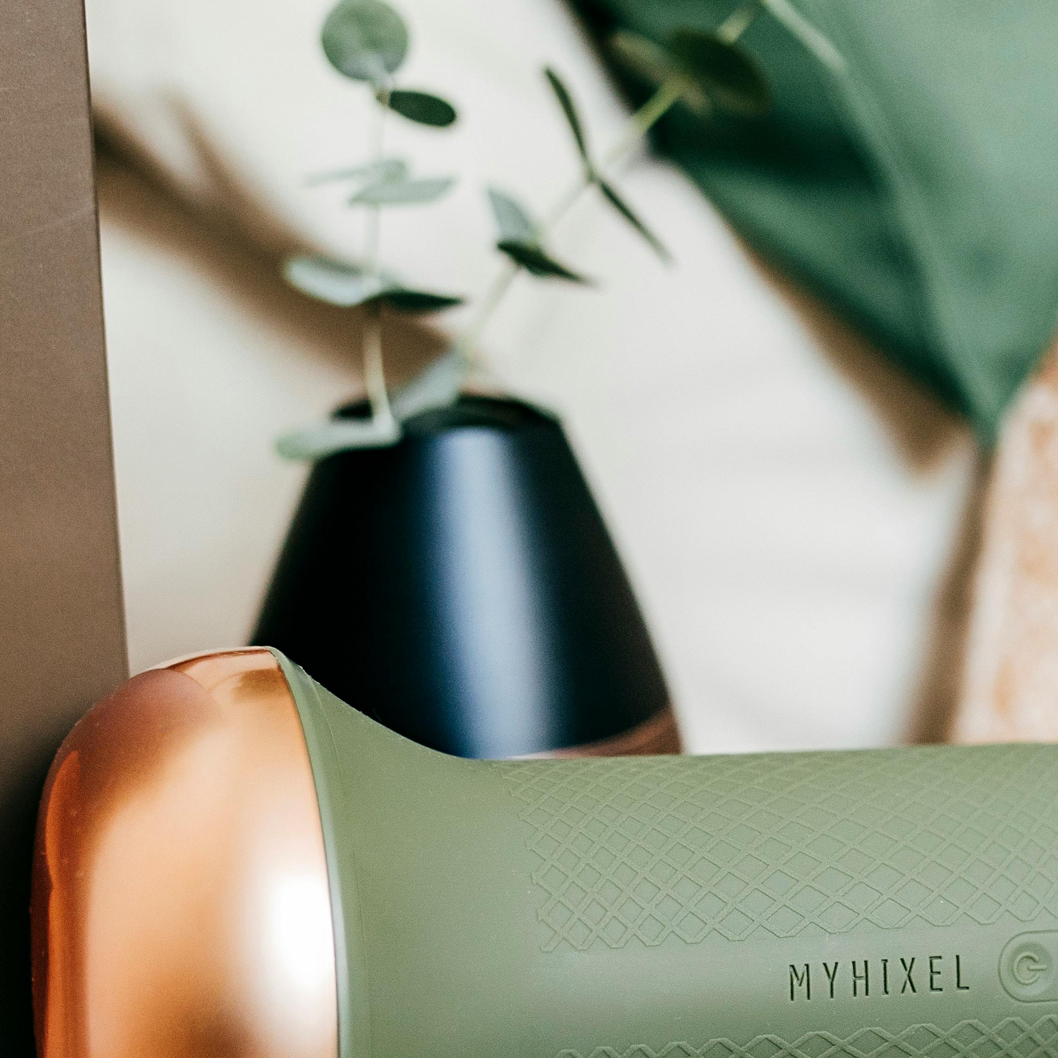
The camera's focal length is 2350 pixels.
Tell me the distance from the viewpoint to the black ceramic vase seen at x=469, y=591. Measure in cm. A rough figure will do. The depth is 46 cm.
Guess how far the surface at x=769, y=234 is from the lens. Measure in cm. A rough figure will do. 59 cm or so.
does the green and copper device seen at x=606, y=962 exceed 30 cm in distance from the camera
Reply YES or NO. YES
